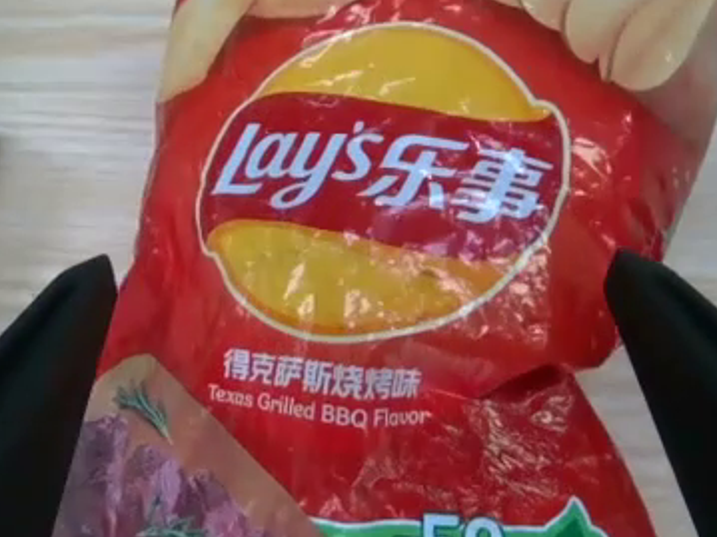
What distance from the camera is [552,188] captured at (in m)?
0.141

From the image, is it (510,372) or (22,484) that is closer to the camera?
(22,484)

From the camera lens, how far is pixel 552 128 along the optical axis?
0.478ft

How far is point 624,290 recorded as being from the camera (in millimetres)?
118

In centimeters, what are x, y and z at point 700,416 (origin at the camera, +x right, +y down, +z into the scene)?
(4.9, 2.1, 9.5)

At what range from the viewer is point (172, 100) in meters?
0.175

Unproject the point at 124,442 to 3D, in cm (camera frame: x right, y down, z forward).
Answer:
(-5.5, 4.1, 14.8)

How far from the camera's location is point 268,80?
16.1cm

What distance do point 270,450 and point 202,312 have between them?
0.113 ft

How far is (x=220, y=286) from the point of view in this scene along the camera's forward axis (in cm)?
14.3

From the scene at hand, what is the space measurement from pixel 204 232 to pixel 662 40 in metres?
0.114

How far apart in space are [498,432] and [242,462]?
53mm

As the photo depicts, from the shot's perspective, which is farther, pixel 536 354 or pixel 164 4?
pixel 164 4

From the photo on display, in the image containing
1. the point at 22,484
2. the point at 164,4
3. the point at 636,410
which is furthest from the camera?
the point at 164,4

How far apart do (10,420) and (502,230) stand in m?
0.098

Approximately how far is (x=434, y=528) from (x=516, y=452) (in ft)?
0.073

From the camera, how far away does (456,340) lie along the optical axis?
13.3 centimetres

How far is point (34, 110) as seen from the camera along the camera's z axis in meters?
0.237

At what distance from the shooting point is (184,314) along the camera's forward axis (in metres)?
0.147

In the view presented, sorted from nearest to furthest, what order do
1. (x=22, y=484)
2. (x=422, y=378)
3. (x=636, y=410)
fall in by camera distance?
(x=22, y=484)
(x=422, y=378)
(x=636, y=410)

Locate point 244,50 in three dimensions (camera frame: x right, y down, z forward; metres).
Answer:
(-0.029, -0.056, 0.169)

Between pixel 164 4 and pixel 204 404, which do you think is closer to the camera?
pixel 204 404

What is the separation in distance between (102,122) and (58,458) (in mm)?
173
